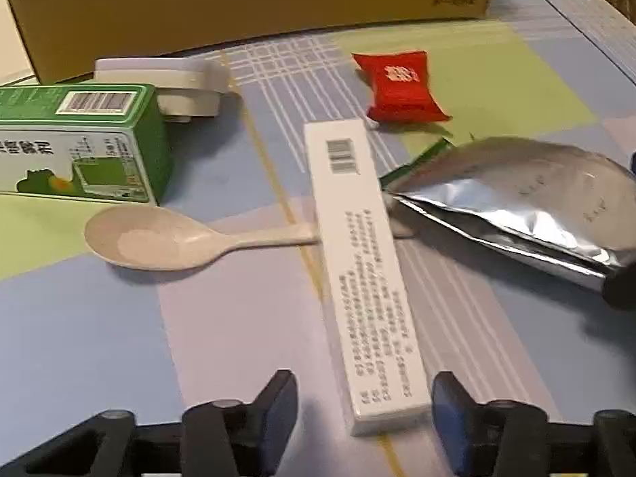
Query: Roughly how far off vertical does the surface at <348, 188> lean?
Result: approx. 82°
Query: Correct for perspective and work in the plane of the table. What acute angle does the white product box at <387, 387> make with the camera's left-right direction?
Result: approx. 82°
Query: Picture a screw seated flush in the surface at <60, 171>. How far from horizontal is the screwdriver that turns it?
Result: approx. 0°
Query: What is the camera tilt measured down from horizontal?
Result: approx. 56°
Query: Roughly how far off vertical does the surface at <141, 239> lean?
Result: approx. 71°
